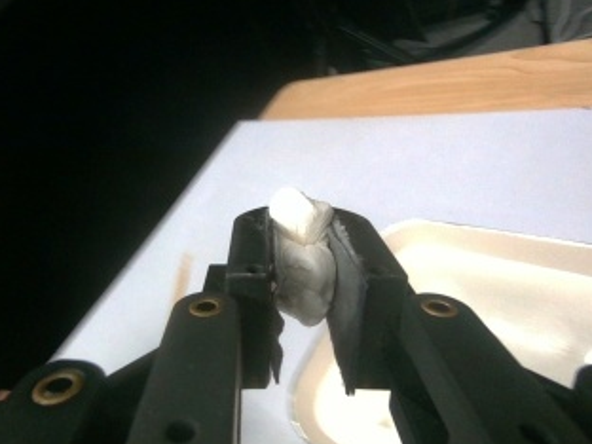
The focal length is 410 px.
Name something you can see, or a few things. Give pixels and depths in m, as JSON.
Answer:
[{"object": "tray", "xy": [520, 279], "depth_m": 0.233}]

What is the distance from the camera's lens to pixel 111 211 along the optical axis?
0.953 m

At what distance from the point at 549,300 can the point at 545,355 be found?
29mm

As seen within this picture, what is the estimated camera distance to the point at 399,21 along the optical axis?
4.783ft

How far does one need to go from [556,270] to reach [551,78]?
0.187 meters

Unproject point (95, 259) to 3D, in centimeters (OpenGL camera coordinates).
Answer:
(-48.2, -8.9, -95.0)

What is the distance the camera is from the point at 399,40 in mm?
1507

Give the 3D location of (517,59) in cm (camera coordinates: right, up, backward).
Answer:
(18.9, 14.0, -37.2)

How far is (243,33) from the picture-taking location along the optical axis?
1.180 m

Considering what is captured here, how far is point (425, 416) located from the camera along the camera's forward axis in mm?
69

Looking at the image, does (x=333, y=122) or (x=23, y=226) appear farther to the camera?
(x=23, y=226)

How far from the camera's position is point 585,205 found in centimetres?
24.1

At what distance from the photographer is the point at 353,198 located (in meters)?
0.350

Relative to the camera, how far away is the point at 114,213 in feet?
3.146

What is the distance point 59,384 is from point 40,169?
38.38 inches

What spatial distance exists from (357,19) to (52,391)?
5.147 ft

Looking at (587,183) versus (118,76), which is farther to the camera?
(118,76)
